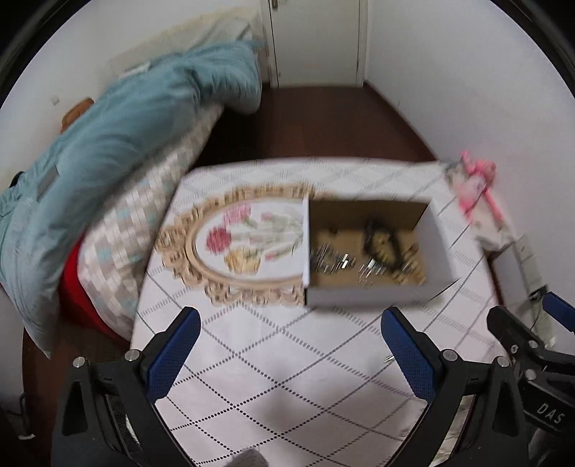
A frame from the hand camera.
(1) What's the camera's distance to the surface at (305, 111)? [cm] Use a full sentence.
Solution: The estimated depth of the surface at (305, 111) from the camera is 139.3 cm.
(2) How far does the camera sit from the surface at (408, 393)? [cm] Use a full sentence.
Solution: The estimated depth of the surface at (408, 393) from the camera is 19.0 cm.
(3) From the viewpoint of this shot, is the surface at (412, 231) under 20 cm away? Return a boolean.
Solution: false
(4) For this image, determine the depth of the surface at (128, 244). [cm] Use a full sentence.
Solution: From the lens, the surface at (128, 244) is about 31.7 cm away.
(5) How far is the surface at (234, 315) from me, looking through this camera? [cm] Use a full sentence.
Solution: In this image, the depth of the surface at (234, 315) is roughly 25.9 cm.
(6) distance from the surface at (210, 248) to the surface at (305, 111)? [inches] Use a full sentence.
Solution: The surface at (210, 248) and the surface at (305, 111) sit about 57.8 in from each other.
